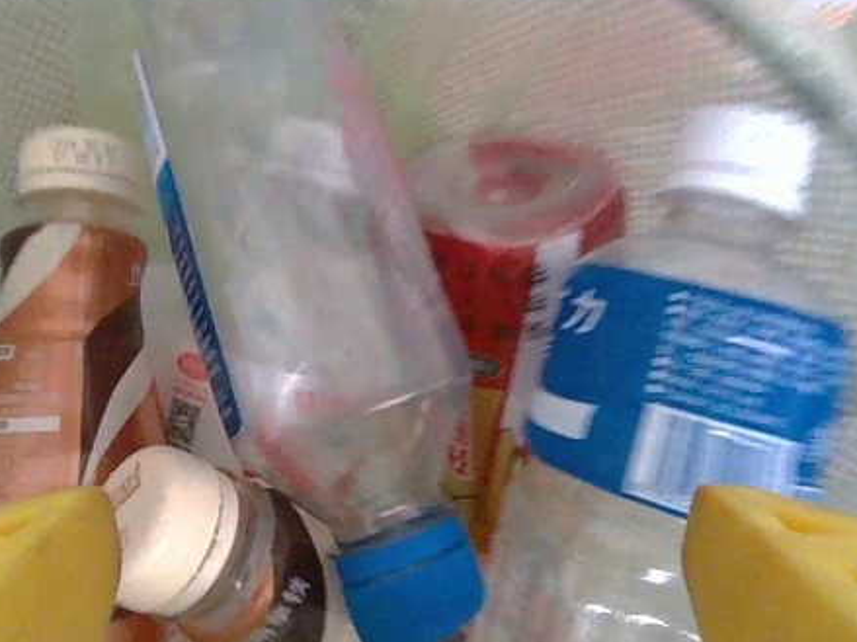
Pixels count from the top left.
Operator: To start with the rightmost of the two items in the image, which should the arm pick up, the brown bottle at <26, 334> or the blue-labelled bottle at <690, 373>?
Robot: the blue-labelled bottle
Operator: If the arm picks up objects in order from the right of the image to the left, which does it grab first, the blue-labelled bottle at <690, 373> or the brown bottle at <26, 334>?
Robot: the blue-labelled bottle
